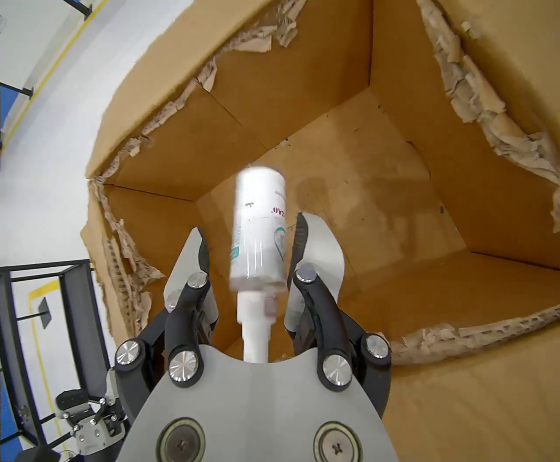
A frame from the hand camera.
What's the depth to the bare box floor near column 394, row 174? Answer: approximately 23.3 centimetres
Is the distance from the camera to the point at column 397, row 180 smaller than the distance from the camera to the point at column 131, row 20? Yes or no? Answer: yes
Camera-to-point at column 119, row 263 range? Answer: approximately 19.2 centimetres
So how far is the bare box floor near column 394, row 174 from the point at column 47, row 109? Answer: approximately 330.9 centimetres
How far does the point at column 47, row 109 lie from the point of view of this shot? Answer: approximately 207.4 centimetres
